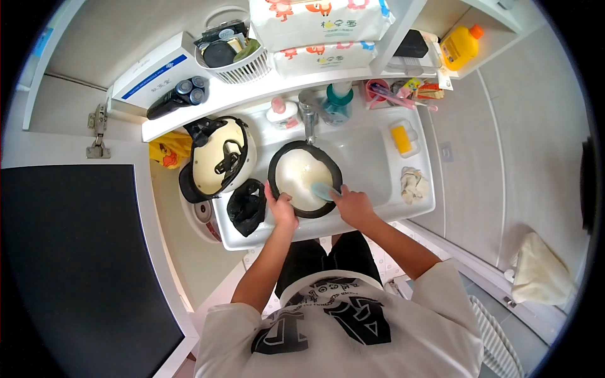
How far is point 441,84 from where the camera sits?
26.6 centimetres

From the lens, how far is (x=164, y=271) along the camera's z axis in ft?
1.11

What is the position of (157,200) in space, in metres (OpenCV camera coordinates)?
(-0.609, 0.069, 0.684)

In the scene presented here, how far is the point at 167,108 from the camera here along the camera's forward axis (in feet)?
0.98

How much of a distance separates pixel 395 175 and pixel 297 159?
35.9cm

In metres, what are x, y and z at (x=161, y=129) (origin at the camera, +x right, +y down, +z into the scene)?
(-0.300, -0.122, 0.341)

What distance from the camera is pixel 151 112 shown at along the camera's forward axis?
0.30 meters

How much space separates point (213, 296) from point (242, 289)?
25.39 inches

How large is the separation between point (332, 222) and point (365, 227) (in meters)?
0.12

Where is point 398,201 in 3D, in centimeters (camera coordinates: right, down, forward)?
(37.1, 6.2, 64.8)

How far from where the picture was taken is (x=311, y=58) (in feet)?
0.80

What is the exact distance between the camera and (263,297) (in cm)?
40.6

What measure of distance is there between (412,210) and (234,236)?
665 millimetres

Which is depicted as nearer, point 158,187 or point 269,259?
point 269,259

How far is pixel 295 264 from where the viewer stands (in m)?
0.72

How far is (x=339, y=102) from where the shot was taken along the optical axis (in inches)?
17.77

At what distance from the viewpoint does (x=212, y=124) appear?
0.56 meters

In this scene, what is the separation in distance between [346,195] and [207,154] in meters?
0.48

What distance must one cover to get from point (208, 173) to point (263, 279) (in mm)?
409
